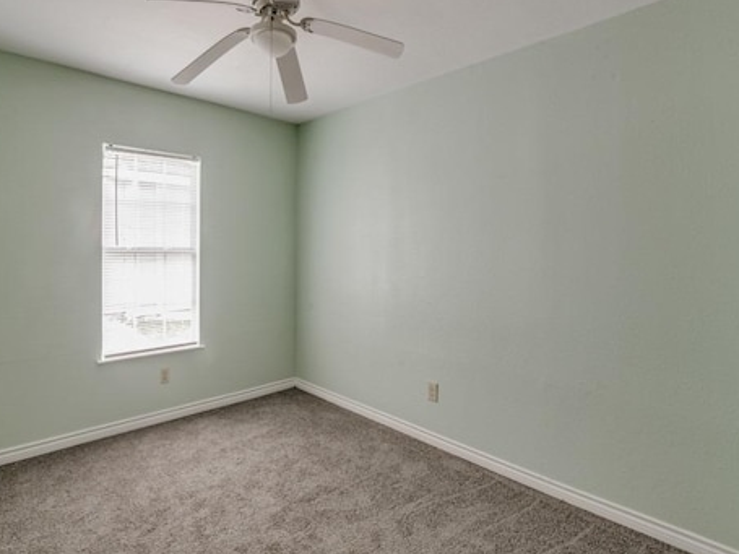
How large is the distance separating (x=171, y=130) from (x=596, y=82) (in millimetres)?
2694

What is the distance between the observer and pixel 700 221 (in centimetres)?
210

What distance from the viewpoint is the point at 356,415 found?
3.59 meters

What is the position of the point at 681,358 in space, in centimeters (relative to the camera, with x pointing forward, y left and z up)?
(219, -132, -34)

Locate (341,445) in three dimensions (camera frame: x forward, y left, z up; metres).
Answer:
(3.03, 0.20, -1.08)

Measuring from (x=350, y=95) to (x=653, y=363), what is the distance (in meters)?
2.45

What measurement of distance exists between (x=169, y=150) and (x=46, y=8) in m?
1.27

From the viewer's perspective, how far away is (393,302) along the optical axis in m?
3.35

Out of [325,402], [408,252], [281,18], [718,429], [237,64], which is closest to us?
[281,18]

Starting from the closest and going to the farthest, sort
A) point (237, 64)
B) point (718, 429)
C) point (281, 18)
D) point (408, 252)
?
point (281, 18) → point (718, 429) → point (237, 64) → point (408, 252)

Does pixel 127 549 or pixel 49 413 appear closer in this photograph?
pixel 127 549

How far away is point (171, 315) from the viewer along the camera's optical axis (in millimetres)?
3336

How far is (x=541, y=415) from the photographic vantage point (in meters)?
2.63

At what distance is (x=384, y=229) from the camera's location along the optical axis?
3375 millimetres

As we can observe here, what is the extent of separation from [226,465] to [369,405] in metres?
1.22

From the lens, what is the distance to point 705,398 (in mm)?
2145

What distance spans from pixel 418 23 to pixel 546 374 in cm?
193

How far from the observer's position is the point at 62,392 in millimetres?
2741

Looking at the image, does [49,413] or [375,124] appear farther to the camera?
[375,124]

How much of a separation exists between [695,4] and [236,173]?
292 cm

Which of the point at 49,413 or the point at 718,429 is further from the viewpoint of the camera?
the point at 49,413

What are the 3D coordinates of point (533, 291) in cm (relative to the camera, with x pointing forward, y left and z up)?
(263, -87, -7)

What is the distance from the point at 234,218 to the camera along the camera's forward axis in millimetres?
3622
